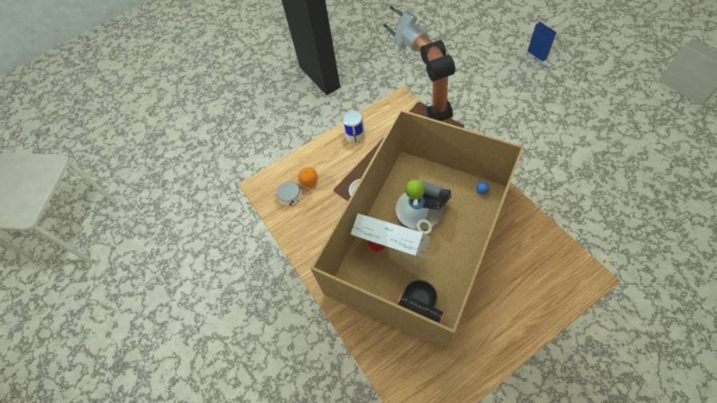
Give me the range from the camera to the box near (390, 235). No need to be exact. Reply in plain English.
Looks like 1.2m.

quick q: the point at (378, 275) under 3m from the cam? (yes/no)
yes

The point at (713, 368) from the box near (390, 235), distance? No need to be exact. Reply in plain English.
That's roughly 1.7m.

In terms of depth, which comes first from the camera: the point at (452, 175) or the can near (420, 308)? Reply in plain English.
That would be the can near (420, 308).

